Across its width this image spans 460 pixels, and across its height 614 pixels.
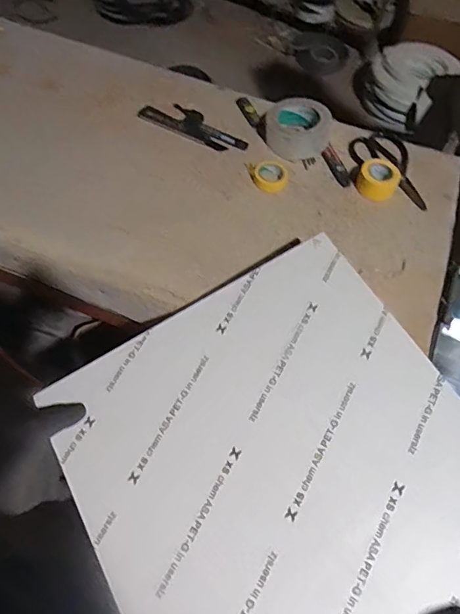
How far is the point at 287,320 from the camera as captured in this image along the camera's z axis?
23.75 inches

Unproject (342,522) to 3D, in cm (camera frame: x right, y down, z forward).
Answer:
(12.2, 23.4, 50.3)

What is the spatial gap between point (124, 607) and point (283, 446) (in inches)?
9.33

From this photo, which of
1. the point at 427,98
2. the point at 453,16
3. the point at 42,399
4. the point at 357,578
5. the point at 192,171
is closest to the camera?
the point at 357,578

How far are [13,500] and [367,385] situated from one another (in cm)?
41.9

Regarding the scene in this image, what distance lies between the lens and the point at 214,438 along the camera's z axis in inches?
21.71

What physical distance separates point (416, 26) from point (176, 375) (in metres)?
2.62

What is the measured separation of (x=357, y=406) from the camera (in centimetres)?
55.1

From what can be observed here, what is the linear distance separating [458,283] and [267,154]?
0.64 metres

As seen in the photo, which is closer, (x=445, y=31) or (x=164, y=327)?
(x=164, y=327)

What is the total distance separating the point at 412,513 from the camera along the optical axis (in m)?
0.50

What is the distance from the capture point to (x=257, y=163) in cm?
80.6

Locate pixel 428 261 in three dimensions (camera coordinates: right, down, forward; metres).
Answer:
(0.311, -0.070, 0.724)

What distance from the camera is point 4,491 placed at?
486 mm

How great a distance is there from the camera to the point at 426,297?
0.69m

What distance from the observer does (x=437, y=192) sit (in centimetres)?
81.0

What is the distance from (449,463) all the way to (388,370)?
12.1 cm

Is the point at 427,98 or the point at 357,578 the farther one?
the point at 427,98

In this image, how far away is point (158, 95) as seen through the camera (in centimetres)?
88.0

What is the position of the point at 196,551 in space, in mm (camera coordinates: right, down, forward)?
(-36, 267, 507)

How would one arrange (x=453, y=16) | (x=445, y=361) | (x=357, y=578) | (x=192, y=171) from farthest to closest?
(x=453, y=16) > (x=192, y=171) > (x=445, y=361) > (x=357, y=578)

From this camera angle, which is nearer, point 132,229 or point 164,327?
point 164,327

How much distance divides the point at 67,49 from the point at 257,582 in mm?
964
